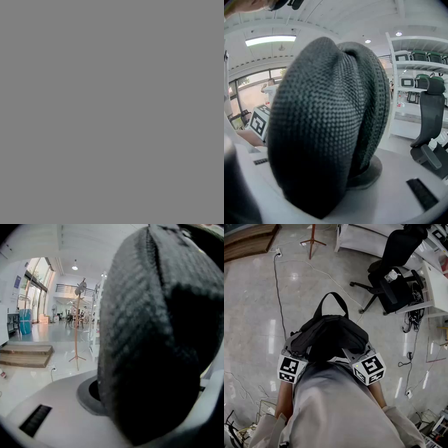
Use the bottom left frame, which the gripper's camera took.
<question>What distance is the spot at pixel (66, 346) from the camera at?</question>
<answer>1.71 metres.</answer>
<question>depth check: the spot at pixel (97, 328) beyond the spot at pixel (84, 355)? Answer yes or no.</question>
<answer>No.</answer>
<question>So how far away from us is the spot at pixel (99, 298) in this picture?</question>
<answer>1.20 metres.</answer>
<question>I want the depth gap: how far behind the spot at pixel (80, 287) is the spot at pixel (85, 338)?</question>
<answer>1.35 metres.</answer>
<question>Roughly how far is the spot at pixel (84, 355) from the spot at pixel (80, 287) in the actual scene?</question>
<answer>1.56 metres.</answer>
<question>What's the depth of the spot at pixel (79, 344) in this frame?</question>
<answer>1.88 metres.</answer>
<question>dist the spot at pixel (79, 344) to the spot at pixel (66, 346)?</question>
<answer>0.38 metres.</answer>
